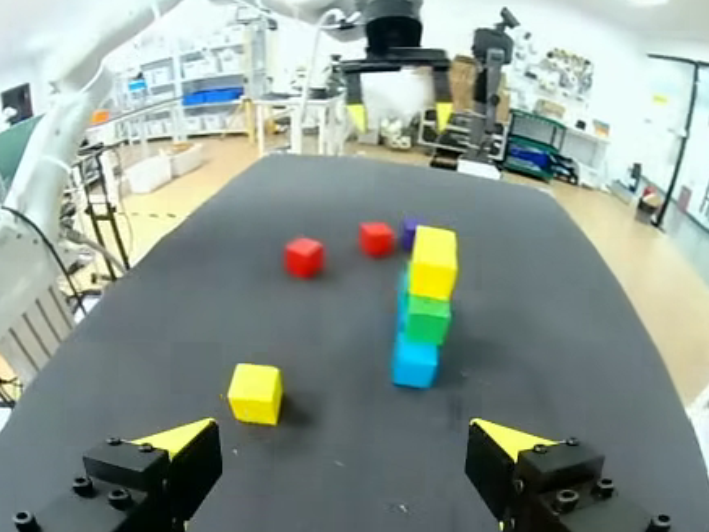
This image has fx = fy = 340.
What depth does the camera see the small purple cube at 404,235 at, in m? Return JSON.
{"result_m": 0.430}
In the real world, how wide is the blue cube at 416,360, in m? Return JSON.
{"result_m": 0.034}
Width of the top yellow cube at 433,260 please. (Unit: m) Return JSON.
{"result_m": 0.032}
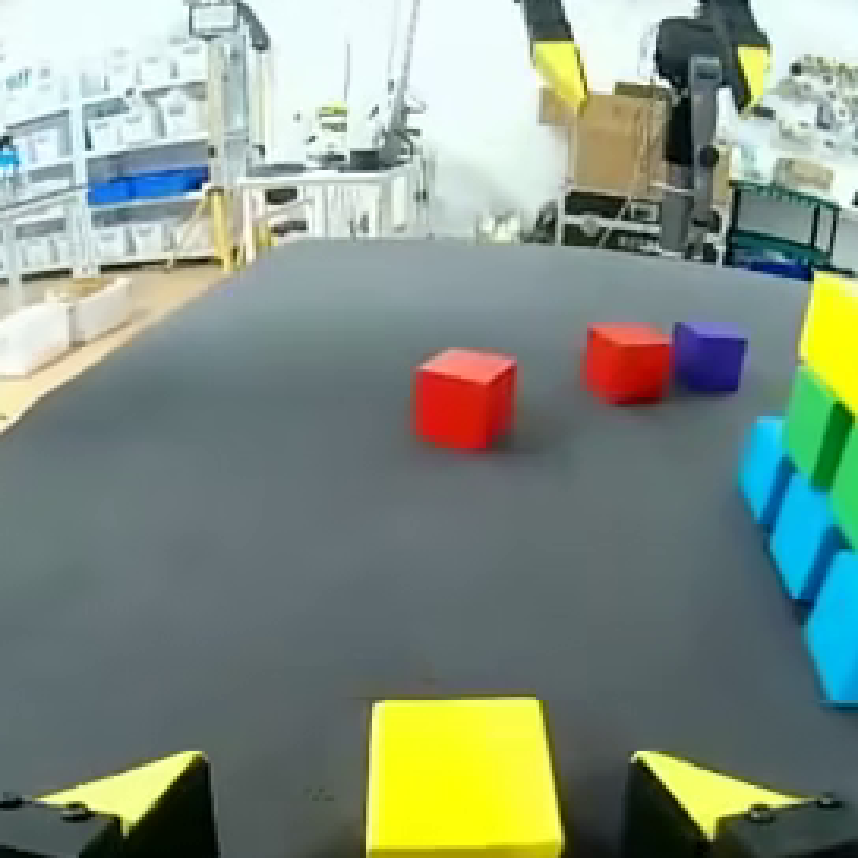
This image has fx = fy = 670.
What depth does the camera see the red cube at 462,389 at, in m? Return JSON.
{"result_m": 0.246}
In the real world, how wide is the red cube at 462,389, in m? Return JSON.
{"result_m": 0.038}
